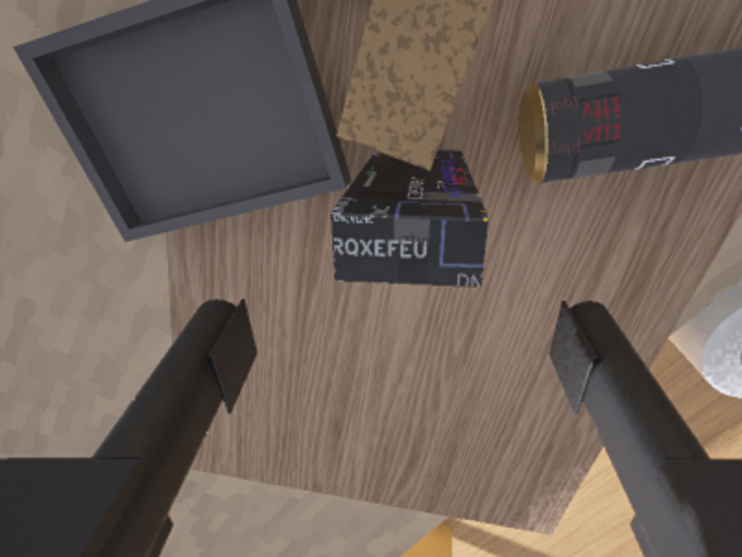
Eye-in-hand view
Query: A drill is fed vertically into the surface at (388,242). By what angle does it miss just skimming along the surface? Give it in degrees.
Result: Approximately 90°.
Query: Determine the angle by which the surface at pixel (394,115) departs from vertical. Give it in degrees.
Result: Approximately 90°.
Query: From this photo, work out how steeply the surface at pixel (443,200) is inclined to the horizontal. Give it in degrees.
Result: Approximately 90°.
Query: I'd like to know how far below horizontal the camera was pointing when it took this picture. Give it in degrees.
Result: Approximately 63°.
